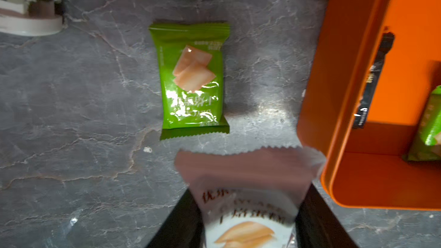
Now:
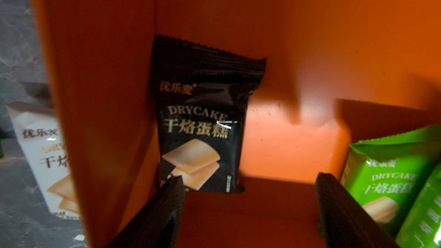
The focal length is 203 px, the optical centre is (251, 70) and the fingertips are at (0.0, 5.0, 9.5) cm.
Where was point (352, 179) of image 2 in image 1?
[437, 112]
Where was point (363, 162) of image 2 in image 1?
out of view
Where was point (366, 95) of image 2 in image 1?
out of view
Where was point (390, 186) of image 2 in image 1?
out of view
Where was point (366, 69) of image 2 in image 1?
out of view
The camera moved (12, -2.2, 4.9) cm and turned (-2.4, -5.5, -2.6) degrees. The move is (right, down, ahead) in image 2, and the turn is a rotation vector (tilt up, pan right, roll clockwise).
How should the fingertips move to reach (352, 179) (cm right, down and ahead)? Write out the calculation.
In image 1: (437, 112)
Lens distortion: small
Without the rotation = (437, 112) rotated by (2.4, 5.5, 2.6) degrees = (472, 117)
Disparity in x = 472 - 352 = 120 px
Pixels from centre = 472 - 251 = 221 px
Depth = (focal length · move right - pixels from centre · move ahead) / disparity = (203 · 12 - 221 · 4.9) / 120 = (2436 - 1082.9) / 120 = 1353.1 / 120 = 11.3 cm
Right of the camera ≈ 5.7 cm
Down from the camera ≈ 5.7 cm
From the fingertips = (right, down, depth) - fingertips = (5.7, 5.7, 11.3) - (0.0, 5.0, 9.5) = (5.7, 0.7, 1.8) cm
Would the fingertips close on that exact spot? no
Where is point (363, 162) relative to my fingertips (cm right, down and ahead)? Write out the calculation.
In image 1: out of view, so can't triangulate
Depth ≈ 10.5 cm
Right of the camera ≈ 5.8 cm
Down from the camera ≈ 4.5 cm
From the fingertips = (right, down, depth) - fingertips = (5.8, 4.5, 10.5) - (0.0, 5.0, 9.5) = (5.8, -0.5, 1.0) cm
Would the fingertips close on that exact spot? no
